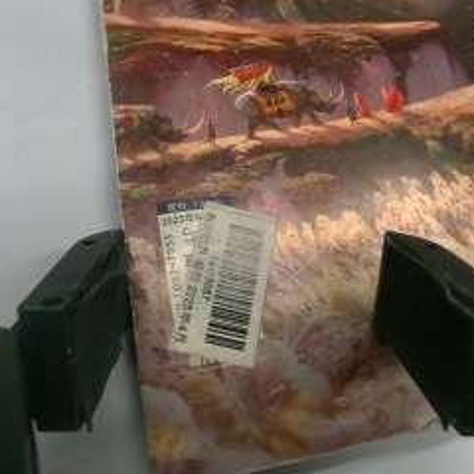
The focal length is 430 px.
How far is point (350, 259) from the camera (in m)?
0.10
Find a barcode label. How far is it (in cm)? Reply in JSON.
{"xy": [228, 287], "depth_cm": 9.8}
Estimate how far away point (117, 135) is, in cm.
12.0
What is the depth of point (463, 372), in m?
0.07
